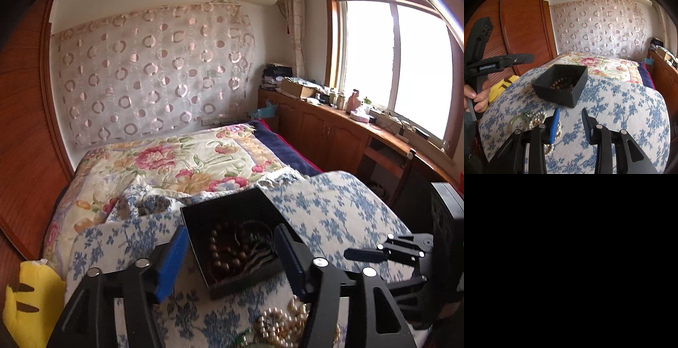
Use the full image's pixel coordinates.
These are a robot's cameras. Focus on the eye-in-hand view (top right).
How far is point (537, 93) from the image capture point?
0.760ft

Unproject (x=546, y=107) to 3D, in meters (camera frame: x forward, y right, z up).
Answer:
(0.218, -0.067, -0.048)

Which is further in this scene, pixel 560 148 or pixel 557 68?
pixel 557 68

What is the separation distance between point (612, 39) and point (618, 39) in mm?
146

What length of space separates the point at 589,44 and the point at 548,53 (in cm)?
110.9

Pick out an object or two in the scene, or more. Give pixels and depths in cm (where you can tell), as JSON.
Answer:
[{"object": "blue-flowered cloth", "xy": [617, 104], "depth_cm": 19.0}, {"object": "black open box", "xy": [565, 91]}, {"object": "pearl necklace", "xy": [538, 120]}, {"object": "wooden wardrobe", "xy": [520, 33], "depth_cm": 68.4}, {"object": "brown wooden bead bracelet", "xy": [557, 84]}, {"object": "pale green bangle", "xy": [519, 121]}]

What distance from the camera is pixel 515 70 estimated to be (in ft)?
2.615

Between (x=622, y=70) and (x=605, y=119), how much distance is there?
904 millimetres

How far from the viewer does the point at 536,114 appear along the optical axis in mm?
198

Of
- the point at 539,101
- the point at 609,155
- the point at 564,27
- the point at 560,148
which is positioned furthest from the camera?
the point at 564,27

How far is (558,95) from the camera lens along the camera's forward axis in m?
0.192

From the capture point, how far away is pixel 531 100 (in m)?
0.245

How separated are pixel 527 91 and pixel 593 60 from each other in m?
1.052

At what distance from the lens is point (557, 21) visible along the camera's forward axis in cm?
160.9

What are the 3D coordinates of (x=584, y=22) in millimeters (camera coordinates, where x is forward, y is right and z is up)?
(1423, 318, 1590)

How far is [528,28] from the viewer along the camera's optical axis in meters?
0.755

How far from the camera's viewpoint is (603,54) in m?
1.784

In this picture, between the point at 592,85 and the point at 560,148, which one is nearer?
the point at 560,148
